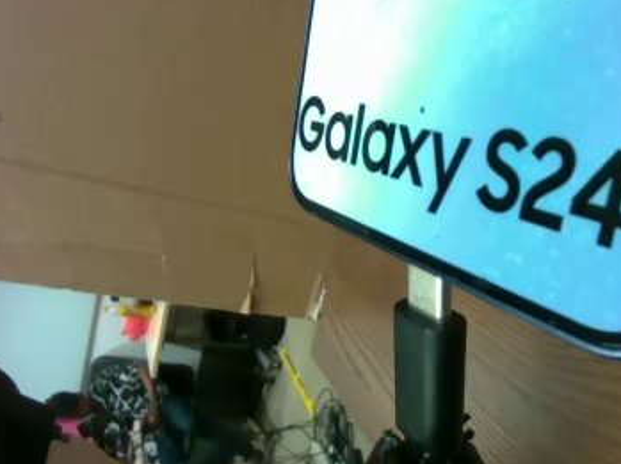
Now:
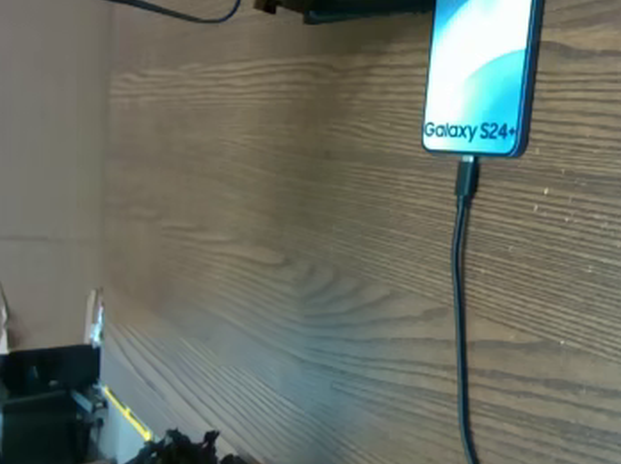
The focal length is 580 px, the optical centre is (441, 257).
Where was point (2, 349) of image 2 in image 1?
[245, 309]
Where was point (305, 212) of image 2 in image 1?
hidden
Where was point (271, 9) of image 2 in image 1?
hidden
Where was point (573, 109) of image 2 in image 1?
out of view
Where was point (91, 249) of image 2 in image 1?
[327, 237]
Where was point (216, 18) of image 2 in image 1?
hidden
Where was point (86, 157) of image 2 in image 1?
hidden
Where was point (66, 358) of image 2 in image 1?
[258, 318]
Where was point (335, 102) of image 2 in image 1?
hidden
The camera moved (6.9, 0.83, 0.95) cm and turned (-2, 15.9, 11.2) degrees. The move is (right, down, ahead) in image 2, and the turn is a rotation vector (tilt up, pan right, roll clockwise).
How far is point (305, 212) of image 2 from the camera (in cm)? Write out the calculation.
Same point in image 1: hidden, so can't triangulate
Depth ~ 46.2 cm
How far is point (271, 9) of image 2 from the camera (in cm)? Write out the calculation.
Same point in image 1: hidden, so can't triangulate
Depth ~ 33.7 cm
